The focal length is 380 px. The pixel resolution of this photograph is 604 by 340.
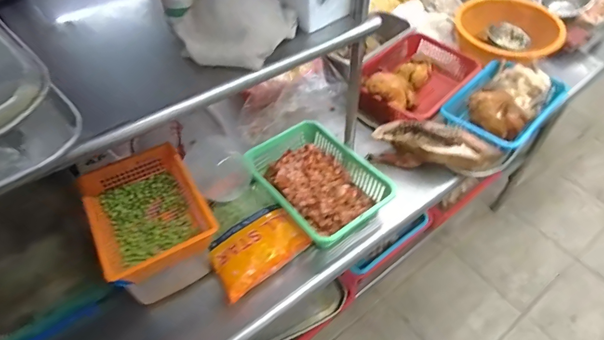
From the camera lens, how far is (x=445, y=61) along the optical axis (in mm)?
1188

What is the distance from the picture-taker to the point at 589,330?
142.4cm

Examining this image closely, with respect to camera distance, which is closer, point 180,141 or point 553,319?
point 180,141

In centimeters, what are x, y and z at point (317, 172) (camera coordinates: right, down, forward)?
(3.6, 0.7, 85.5)

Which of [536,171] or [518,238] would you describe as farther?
[536,171]

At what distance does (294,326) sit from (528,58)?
994 millimetres

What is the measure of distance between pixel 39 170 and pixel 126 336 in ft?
1.37

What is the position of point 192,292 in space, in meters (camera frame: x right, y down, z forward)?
(-0.212, 0.240, 0.749)

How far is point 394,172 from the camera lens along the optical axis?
951 millimetres

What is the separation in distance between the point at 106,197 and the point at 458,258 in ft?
4.75

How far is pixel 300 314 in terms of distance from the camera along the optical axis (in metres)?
0.98

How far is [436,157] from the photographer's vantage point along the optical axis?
91.5cm

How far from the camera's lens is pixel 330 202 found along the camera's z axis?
801 mm

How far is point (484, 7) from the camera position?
1230mm

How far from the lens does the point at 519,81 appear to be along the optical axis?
1007mm

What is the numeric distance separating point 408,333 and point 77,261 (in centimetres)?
118.0

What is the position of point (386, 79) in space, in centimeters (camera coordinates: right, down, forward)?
(22.4, -23.9, 100.9)

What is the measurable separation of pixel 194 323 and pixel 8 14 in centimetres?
66.6

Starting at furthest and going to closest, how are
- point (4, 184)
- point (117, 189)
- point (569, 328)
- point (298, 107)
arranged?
point (569, 328) → point (298, 107) → point (117, 189) → point (4, 184)

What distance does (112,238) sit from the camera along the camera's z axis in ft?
2.19

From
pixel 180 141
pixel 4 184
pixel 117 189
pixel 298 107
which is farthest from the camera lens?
pixel 298 107

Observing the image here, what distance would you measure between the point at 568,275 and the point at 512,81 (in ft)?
3.47
